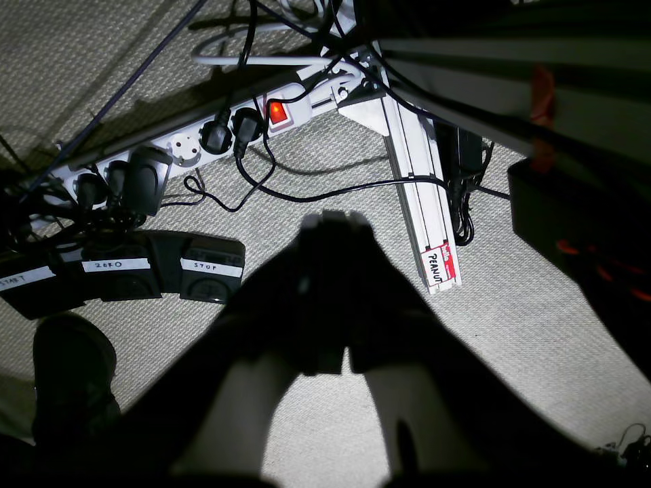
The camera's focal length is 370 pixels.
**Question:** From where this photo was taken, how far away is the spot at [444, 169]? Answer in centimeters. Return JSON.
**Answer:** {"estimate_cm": 56.1}

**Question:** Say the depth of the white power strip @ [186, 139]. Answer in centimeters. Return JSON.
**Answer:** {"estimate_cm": 44.6}

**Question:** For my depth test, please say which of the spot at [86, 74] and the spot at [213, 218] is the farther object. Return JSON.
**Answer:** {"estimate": "spot at [213, 218]"}

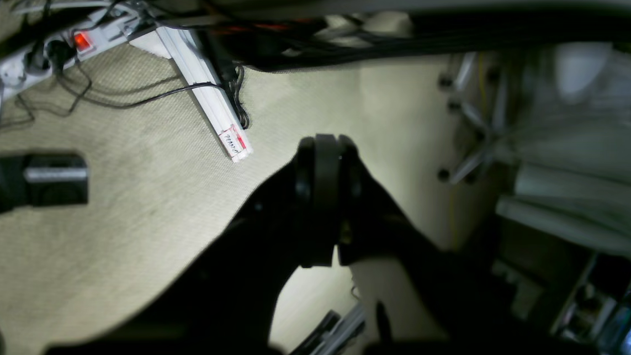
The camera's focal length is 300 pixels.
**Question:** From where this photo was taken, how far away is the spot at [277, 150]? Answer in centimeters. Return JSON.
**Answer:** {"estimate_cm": 70.3}

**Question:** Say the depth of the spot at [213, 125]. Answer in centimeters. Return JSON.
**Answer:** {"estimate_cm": 59.7}

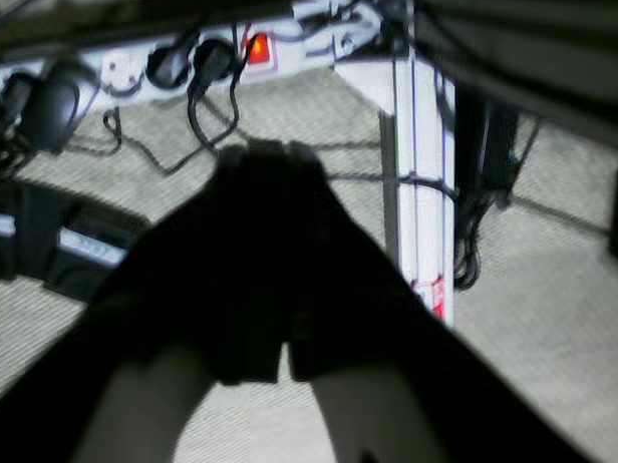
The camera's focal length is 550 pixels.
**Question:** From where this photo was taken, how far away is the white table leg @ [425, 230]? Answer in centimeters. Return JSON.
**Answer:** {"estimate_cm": 63.7}

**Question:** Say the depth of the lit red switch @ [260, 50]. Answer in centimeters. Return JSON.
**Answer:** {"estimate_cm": 48.8}

